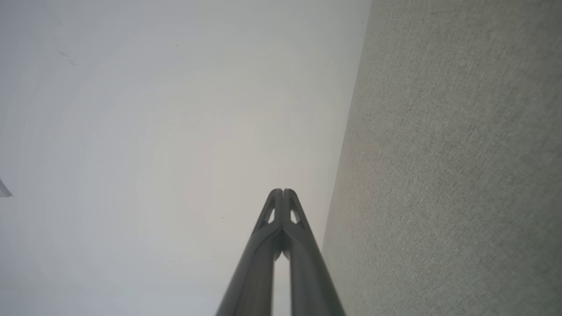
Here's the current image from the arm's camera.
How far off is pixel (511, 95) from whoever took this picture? 4.5 inches
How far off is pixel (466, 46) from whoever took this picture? 5.6 inches
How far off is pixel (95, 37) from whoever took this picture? 14.4 inches
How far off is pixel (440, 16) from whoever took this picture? 6.5 inches
